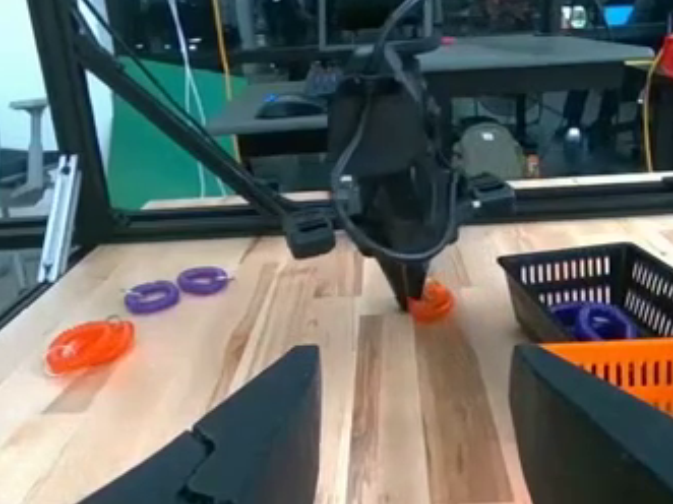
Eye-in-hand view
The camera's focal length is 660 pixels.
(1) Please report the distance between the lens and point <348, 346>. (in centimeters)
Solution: That's 51.0 centimeters.
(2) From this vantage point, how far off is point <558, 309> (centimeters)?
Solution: Depth: 49.4 centimeters.
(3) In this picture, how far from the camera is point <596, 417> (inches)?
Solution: 3.0 inches or so.
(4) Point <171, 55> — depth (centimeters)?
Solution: Close to 410.4 centimeters.
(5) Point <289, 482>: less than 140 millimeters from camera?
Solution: yep
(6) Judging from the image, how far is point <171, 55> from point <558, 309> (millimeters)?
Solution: roughly 3998 millimeters
